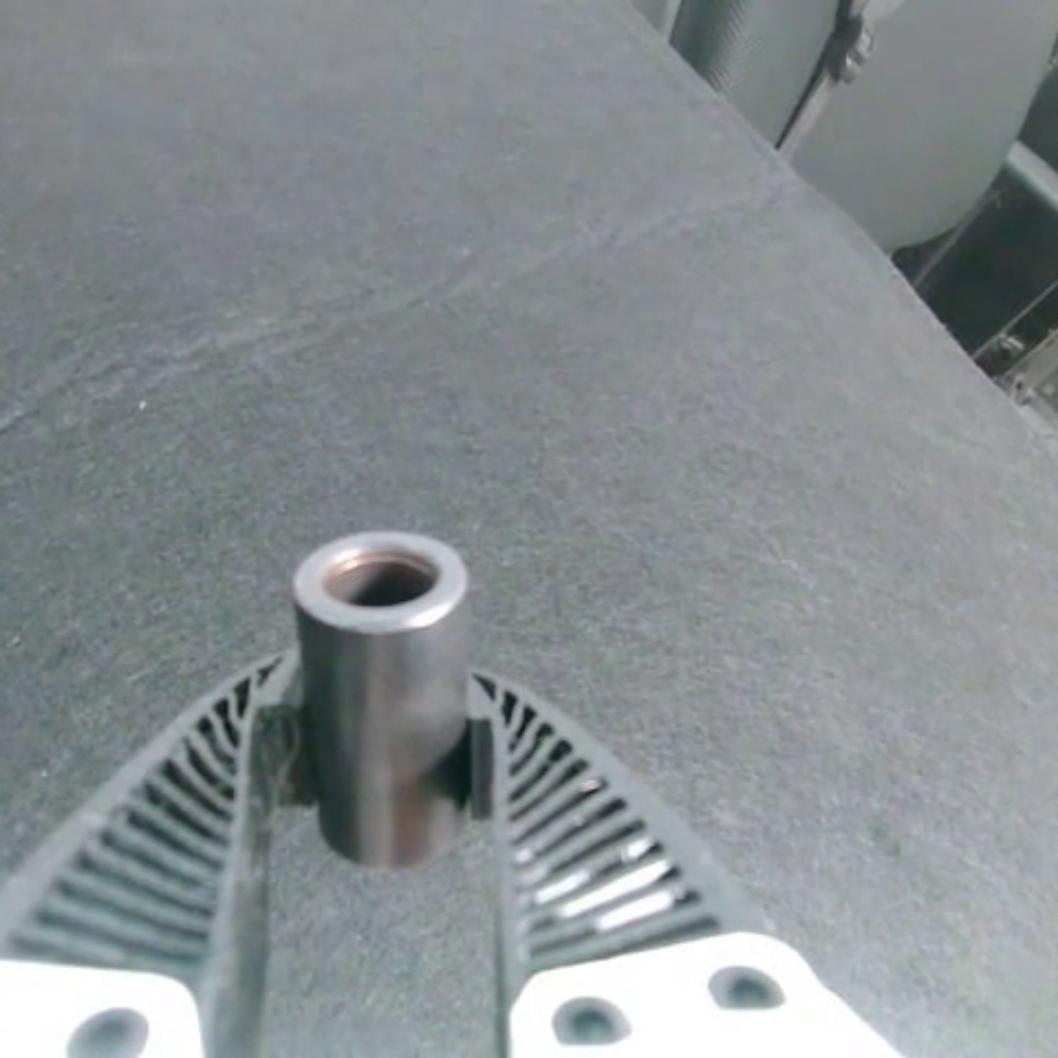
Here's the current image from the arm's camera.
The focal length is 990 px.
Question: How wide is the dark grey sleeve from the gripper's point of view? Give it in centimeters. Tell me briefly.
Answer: roughly 2.0 cm

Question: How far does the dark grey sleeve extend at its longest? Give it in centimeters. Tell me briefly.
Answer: That's around 4.4 cm.

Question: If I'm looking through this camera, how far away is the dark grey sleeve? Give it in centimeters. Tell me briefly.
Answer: Its depth is about 11.6 cm.

